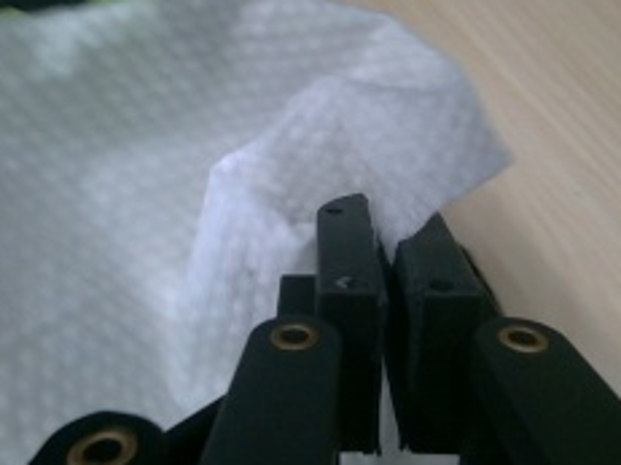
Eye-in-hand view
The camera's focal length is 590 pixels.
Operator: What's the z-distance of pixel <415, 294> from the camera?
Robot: 0.080 m
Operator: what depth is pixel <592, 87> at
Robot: 0.236 m
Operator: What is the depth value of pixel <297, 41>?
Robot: 0.141 m
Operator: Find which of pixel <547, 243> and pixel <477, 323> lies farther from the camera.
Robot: Pixel <547, 243>
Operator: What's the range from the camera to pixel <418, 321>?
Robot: 0.079 m
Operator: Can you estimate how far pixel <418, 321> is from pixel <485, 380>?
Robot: 0.013 m
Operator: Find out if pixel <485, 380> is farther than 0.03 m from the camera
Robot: Yep
